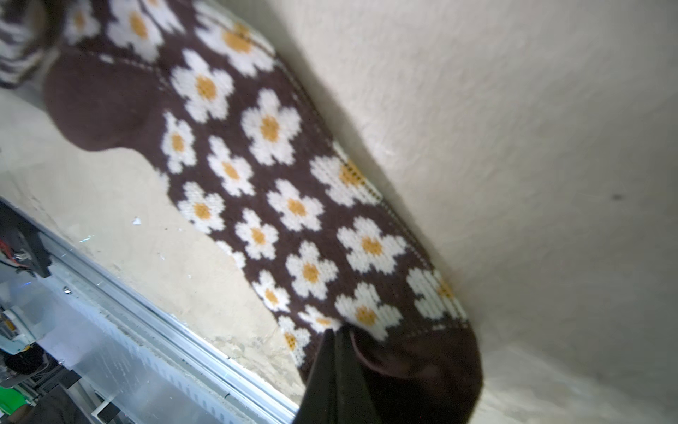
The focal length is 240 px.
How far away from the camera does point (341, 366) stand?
0.073 m

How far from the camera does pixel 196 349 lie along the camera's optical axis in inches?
7.85

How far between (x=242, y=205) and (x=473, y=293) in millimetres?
86

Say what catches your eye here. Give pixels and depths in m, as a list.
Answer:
- flower sock (293,201): 0.082 m

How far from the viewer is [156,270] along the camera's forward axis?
0.533 ft

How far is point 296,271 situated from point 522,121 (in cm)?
8.3

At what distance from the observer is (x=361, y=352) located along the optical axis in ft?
0.293

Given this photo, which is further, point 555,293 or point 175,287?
point 175,287

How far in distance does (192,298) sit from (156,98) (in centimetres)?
12.1

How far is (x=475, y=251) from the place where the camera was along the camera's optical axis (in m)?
0.071

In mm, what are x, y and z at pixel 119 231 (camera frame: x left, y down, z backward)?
(144, 13, -159)

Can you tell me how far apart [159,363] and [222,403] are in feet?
0.259

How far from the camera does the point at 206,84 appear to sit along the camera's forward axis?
0.075 meters

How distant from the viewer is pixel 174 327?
199 millimetres

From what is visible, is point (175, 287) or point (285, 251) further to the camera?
point (175, 287)

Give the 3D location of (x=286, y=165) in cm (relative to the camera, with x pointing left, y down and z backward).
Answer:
(1.6, -1.4, -7.7)

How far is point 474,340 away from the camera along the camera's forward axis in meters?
0.080
